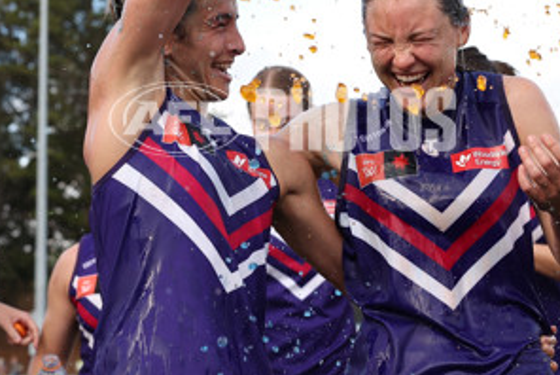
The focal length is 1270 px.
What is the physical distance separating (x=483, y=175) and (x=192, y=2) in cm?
100

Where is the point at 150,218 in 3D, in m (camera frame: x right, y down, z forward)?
(-0.34, 0.08, 3.35)

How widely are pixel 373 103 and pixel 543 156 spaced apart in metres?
0.80

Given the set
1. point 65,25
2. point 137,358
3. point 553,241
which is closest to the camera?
point 137,358

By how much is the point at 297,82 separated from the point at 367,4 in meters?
3.07

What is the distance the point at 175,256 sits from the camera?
10.9 ft

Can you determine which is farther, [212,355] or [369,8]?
[369,8]

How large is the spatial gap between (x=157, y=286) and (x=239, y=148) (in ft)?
1.70

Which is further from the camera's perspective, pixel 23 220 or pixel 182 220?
pixel 23 220

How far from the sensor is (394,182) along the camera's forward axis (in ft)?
12.4

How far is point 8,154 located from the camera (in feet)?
147

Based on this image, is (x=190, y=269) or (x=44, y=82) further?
(x=44, y=82)

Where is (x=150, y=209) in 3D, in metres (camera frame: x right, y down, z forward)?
(-0.34, 0.06, 3.36)

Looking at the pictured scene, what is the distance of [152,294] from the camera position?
331cm

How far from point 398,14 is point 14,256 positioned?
1661 inches

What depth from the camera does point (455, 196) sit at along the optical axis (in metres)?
3.72

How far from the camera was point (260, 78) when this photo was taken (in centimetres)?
706

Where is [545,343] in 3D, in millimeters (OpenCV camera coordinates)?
(909, 533, 4375)

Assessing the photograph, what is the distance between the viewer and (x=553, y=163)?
334 cm

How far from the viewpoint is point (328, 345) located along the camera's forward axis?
20.7 feet

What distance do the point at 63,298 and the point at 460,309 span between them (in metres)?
2.80

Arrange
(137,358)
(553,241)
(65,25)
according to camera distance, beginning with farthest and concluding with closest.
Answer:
1. (65,25)
2. (553,241)
3. (137,358)

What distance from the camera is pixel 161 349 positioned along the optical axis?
3.26m
